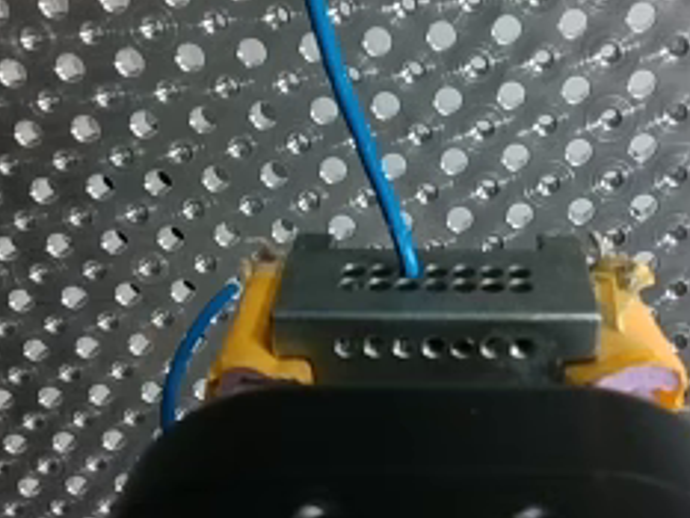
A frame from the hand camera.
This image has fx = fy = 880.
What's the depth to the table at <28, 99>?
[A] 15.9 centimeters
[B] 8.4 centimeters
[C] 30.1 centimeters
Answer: C
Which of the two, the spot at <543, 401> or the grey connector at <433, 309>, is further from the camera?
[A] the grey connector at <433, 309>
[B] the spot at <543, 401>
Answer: A
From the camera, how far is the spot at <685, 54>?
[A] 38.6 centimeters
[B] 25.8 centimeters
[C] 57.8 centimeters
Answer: B
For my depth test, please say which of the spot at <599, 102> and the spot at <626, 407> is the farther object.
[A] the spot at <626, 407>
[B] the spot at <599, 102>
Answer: B
